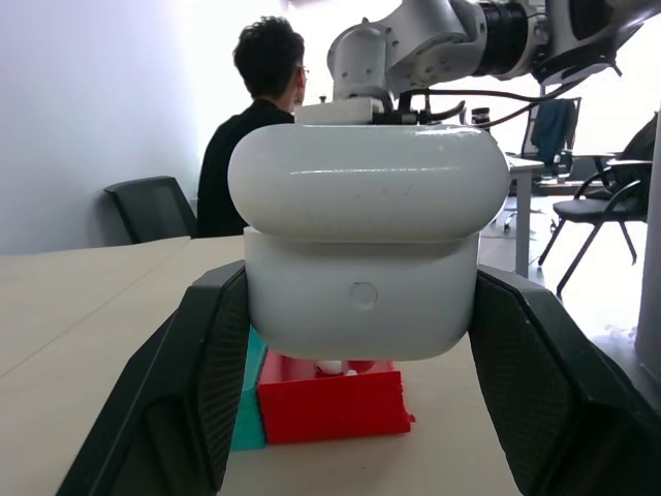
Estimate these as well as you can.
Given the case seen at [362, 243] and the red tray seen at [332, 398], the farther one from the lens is the red tray.
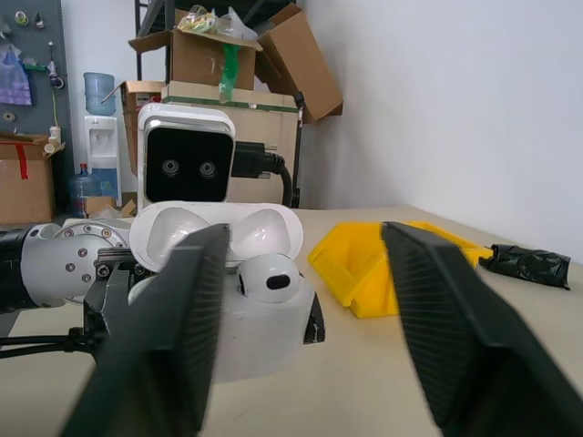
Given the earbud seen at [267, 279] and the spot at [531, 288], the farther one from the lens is the spot at [531, 288].
